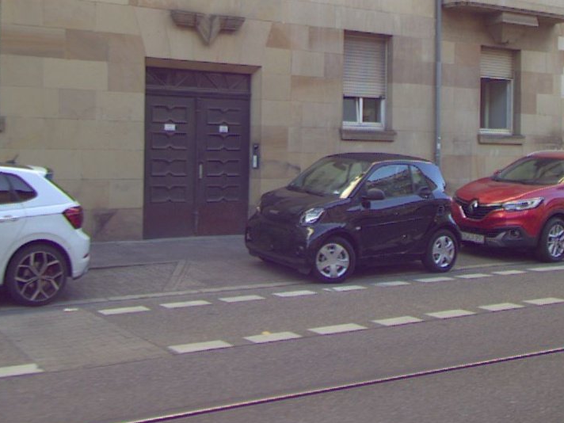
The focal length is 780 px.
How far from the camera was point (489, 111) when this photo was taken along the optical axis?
1798 cm

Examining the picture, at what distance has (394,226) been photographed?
1036cm

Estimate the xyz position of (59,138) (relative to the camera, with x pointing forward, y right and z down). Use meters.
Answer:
(11.94, -3.46, -1.10)

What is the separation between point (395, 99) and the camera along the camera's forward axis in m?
15.4

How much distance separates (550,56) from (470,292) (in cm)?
1075

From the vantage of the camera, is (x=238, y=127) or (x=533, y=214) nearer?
(x=533, y=214)

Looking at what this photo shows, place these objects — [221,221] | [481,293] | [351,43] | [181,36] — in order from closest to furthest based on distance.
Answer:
[481,293]
[181,36]
[221,221]
[351,43]

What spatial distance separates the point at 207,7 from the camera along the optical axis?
514 inches

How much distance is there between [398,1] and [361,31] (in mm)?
984

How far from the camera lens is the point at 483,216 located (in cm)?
1207

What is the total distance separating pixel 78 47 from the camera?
39.3 feet

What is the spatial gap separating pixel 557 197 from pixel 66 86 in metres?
7.76

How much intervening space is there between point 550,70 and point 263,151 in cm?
782

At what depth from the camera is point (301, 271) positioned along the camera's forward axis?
33.9ft

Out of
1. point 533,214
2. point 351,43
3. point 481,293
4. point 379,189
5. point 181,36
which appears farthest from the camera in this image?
point 351,43

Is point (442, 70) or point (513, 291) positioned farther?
point (442, 70)

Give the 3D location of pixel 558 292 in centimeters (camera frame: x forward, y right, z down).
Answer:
(879, 303, 84)

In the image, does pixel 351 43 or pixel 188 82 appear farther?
pixel 188 82

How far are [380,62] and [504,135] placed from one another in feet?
11.6

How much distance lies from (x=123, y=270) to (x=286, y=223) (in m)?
2.13

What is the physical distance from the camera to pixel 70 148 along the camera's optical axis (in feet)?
39.5

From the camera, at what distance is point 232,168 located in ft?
45.6

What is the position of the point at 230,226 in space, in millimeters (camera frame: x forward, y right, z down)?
(14010, -931, 241)
